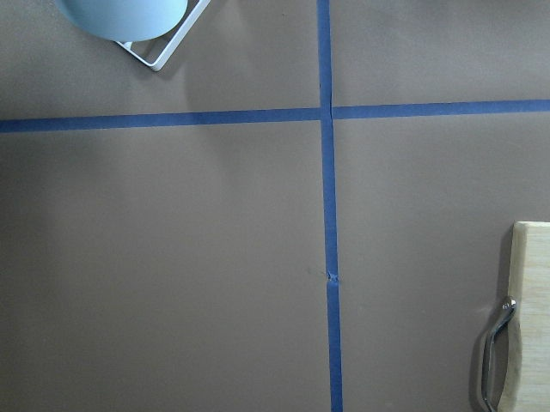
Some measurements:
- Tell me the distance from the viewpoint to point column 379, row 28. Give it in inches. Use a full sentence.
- The z-distance from the camera to point column 379, row 28 is 12.5 inches.
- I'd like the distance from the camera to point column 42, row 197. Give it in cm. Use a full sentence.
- In camera coordinates, point column 42, row 197 has a depth of 31.8 centimetres.
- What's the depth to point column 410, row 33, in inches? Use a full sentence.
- Measured from the camera, point column 410, row 33 is 12.5 inches away.
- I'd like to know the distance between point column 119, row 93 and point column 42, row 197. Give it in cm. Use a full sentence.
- The distance from point column 119, row 93 to point column 42, row 197 is 10.3 centimetres.
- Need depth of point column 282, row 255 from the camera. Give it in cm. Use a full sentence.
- Seen from the camera, point column 282, row 255 lies at a depth of 32.6 centimetres.
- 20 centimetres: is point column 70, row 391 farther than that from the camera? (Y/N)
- Y
